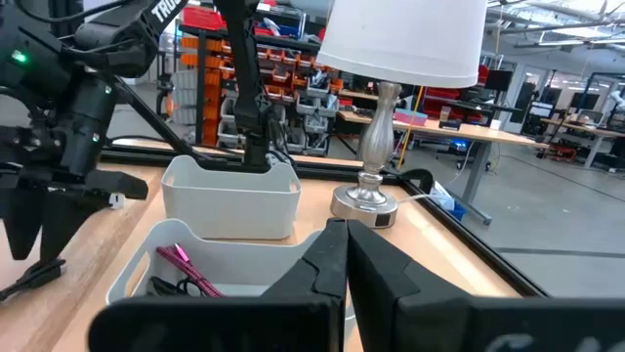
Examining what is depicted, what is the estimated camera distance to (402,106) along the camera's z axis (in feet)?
10.04

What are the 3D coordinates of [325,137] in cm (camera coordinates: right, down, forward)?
(8.8, -29.3, 231.8)

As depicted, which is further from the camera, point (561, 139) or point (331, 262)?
point (561, 139)

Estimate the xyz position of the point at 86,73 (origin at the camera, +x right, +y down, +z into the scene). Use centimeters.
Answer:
(-23.4, -10.6, 32.1)

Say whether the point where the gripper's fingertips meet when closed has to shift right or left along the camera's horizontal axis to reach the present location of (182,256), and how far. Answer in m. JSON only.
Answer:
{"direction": "left", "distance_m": 0.145}

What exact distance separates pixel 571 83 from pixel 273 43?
494.1 centimetres

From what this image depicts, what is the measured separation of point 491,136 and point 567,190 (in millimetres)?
2393

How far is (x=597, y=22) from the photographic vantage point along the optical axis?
4441 millimetres

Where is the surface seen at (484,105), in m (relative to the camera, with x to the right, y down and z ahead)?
(1.902, -0.803, 3.486)

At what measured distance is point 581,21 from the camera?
4.52 metres

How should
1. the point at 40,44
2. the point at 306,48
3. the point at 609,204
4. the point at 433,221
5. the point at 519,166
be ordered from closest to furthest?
the point at 40,44 < the point at 433,221 < the point at 306,48 < the point at 609,204 < the point at 519,166

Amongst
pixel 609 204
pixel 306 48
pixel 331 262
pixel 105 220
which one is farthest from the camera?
pixel 609 204

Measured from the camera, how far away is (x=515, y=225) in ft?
9.04

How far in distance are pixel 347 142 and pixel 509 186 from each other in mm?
2082

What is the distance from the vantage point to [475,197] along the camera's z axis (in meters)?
3.27

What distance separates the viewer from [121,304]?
35 millimetres

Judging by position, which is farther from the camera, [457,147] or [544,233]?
[457,147]

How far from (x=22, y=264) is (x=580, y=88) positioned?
248.79 inches

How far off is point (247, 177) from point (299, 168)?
0.22m

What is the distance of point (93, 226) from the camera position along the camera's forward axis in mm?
436

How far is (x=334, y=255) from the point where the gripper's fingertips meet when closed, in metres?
0.03

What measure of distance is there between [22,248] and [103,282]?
81mm

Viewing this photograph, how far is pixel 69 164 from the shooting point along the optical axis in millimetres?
288

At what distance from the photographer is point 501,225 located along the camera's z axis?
8.899ft

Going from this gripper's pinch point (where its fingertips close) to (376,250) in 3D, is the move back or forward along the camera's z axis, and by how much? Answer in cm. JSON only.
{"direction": "back", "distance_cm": 3.1}

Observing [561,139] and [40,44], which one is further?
[561,139]

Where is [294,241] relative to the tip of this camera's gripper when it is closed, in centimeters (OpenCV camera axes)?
(-4.0, 7.8, 37.3)
